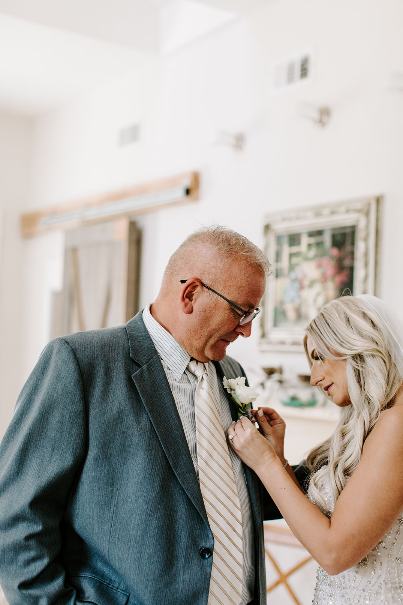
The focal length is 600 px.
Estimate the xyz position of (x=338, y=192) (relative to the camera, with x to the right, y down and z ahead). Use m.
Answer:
(0.89, -0.71, 3.88)

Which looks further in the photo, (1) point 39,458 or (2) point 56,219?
(2) point 56,219

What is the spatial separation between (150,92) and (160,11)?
0.68m

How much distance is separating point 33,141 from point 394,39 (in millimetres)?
4683

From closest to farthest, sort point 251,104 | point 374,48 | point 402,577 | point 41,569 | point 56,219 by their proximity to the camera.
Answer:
point 41,569 < point 402,577 < point 374,48 < point 251,104 < point 56,219

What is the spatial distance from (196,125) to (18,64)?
6.33 ft

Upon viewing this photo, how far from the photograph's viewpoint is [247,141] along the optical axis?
4.52 m

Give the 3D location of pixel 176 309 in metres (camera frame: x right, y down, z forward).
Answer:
(-0.08, 0.02, 1.81)

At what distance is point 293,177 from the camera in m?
4.18

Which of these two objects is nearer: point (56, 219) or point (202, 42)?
point (202, 42)

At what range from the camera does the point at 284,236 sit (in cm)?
418

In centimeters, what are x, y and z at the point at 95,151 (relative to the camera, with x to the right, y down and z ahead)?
(-109, -154, 609)

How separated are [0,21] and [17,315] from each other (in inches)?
130

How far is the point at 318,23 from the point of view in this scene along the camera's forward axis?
4.03 m

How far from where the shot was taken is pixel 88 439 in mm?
1568

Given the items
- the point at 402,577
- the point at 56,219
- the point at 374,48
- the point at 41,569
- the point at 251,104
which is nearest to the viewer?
the point at 41,569

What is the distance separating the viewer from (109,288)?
5.56 meters

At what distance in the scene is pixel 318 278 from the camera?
3.93 metres

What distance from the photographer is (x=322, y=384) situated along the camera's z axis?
202 centimetres

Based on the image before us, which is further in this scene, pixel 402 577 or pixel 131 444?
pixel 402 577

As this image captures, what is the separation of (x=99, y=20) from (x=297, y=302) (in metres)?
2.91

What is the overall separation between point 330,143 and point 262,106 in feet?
2.48

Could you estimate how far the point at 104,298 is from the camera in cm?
560
